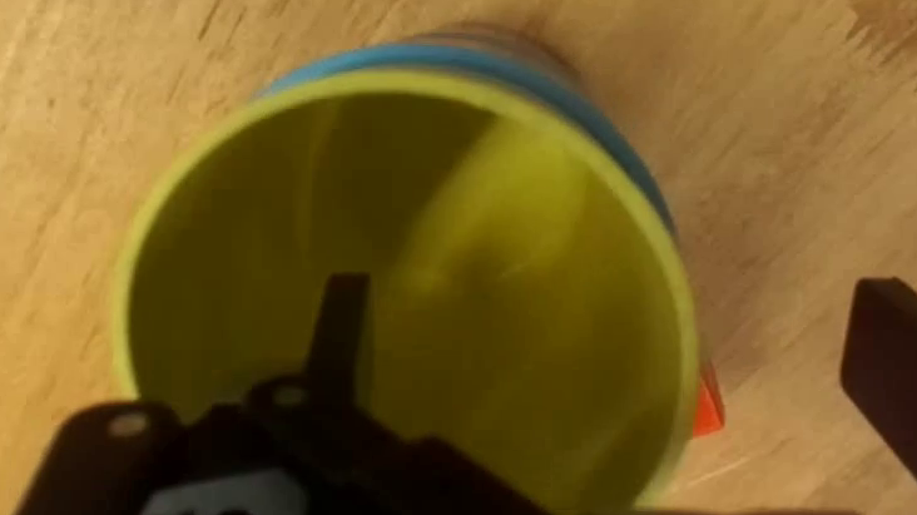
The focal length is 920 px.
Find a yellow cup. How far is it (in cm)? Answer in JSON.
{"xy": [407, 176], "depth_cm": 21.2}
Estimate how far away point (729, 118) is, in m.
0.208
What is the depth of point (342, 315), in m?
0.141
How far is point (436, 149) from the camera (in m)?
0.212
